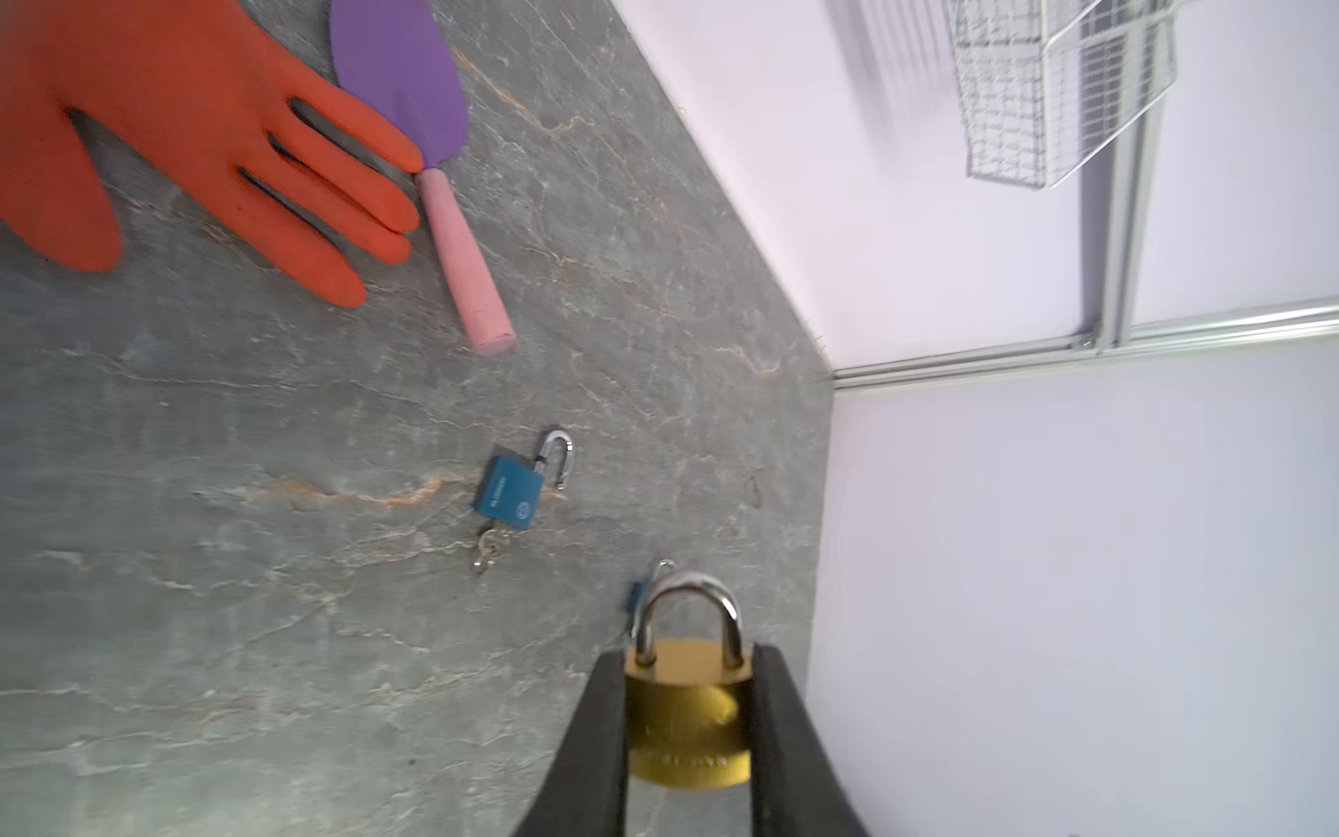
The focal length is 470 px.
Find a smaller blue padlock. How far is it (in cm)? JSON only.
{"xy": [513, 483], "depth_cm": 29.8}
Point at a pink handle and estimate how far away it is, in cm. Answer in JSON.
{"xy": [490, 333], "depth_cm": 26.7}
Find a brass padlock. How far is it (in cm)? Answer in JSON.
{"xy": [690, 678], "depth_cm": 8.1}
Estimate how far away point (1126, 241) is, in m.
0.523
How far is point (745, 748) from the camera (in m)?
0.074
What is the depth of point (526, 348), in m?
0.331
